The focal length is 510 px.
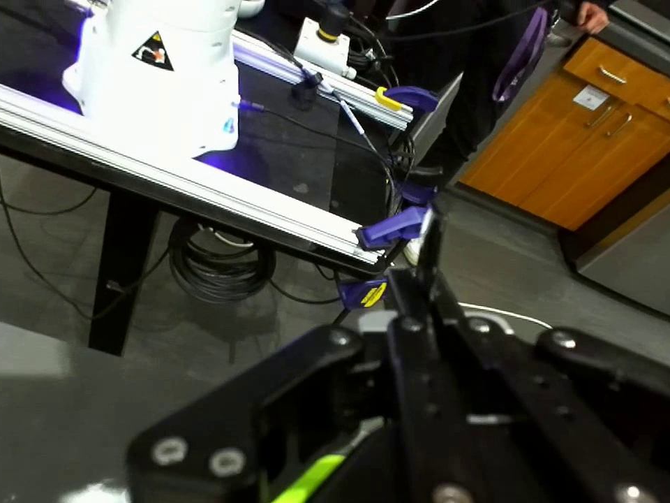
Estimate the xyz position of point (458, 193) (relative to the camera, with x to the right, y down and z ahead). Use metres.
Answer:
(0.579, -0.271, 2.420)

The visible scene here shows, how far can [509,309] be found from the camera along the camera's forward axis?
2107mm

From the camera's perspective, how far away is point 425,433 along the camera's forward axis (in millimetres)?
82

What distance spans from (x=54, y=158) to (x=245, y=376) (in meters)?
0.47

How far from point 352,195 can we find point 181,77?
0.805 ft

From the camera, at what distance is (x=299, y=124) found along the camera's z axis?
23.93 inches

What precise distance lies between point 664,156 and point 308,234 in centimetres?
216.0

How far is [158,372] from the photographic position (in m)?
0.32

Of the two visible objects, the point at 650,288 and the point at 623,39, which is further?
the point at 650,288

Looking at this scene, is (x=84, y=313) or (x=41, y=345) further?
(x=84, y=313)

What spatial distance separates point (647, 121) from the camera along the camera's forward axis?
2.02 m

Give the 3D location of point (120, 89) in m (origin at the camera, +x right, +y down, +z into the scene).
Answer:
(-0.201, -0.152, 0.476)

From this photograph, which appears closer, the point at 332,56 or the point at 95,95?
the point at 95,95

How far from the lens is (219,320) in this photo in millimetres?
1476

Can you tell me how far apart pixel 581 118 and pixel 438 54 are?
794 mm

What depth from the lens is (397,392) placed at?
3.73 inches

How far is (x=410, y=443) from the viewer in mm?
79
